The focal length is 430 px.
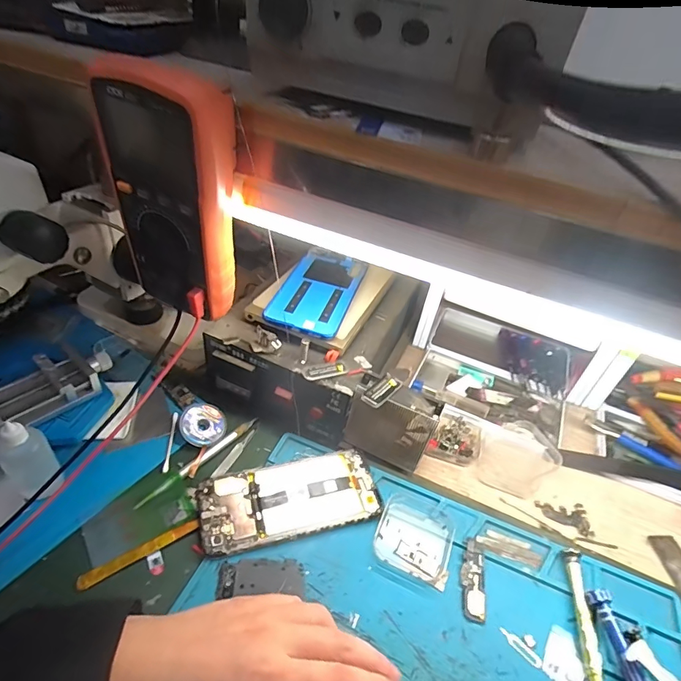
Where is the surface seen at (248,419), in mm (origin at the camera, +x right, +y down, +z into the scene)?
(-101, 88, 464)

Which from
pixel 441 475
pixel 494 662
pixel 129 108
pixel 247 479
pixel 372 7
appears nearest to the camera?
pixel 372 7

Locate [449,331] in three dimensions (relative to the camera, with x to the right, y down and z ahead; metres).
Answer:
(0.164, -0.012, 0.659)

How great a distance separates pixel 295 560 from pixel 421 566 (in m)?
0.108

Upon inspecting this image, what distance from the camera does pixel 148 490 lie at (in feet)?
1.250

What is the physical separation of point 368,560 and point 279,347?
21.0cm

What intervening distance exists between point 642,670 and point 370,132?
1.408 ft

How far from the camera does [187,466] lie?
0.403 m

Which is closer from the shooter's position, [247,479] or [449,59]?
[449,59]

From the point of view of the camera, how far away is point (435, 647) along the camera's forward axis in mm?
319

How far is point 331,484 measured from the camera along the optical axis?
40.0cm

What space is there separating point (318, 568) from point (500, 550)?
0.166 meters

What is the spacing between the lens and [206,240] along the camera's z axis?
31.2 cm

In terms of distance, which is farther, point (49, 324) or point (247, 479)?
point (49, 324)

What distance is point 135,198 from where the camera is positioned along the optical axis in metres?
0.303

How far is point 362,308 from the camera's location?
46.5 cm

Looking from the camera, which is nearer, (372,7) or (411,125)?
(372,7)

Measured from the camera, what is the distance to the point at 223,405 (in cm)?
46.5

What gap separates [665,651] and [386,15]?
19.33 inches

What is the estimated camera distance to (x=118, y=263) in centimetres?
43.1

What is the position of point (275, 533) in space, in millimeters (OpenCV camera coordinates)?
(-56, 167, 363)

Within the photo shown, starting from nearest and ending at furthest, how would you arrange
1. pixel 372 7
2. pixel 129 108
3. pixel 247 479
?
pixel 372 7 < pixel 129 108 < pixel 247 479

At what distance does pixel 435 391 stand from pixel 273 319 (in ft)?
0.750
